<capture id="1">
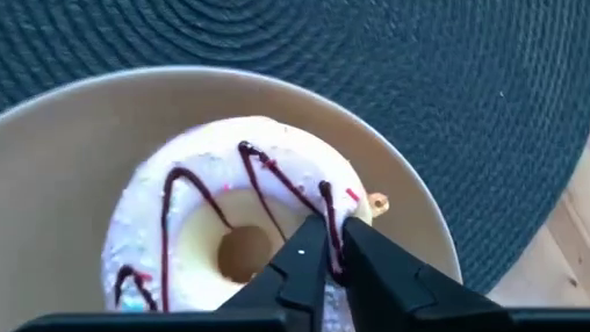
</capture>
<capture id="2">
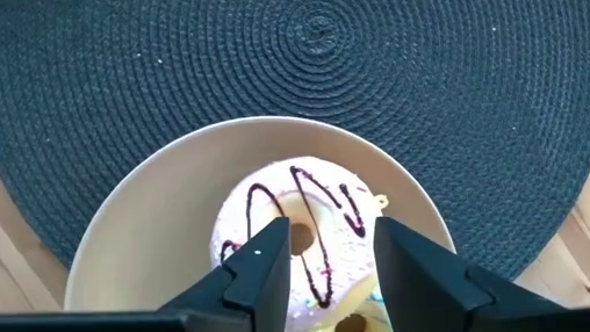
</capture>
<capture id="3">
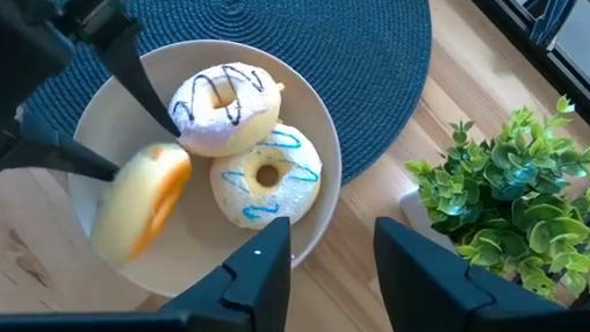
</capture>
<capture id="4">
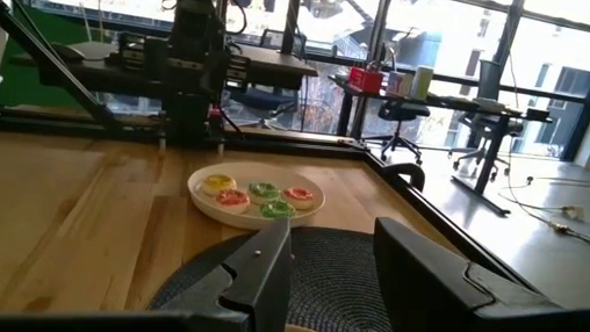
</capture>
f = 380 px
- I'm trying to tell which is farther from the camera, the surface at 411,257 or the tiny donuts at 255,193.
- the tiny donuts at 255,193
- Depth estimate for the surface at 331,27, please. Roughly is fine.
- 340 centimetres
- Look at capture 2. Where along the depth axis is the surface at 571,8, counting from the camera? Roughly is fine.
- 24 centimetres
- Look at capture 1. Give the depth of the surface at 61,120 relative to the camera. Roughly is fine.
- 13 centimetres
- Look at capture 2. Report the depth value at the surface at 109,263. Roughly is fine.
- 19 centimetres
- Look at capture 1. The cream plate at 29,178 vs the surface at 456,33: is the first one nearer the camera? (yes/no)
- yes
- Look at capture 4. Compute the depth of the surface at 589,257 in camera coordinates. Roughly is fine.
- 248 centimetres
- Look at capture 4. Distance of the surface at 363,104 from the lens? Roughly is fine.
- 324 centimetres
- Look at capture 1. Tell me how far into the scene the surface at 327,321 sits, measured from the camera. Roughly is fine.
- 10 centimetres
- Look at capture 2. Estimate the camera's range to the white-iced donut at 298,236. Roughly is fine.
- 18 centimetres
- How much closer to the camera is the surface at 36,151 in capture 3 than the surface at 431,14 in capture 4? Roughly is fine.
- 338 centimetres
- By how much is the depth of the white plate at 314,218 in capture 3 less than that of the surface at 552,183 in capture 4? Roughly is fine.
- 354 centimetres
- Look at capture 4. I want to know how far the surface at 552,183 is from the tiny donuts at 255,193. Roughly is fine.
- 429 centimetres
